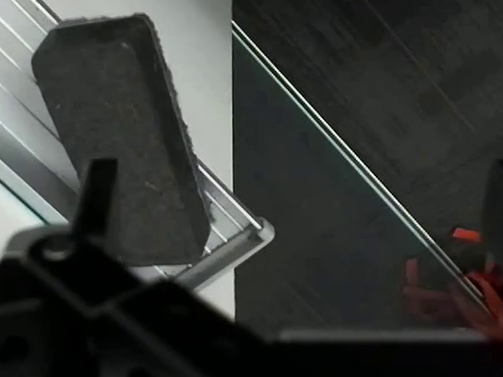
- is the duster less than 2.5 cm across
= no
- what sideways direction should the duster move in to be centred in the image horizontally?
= right
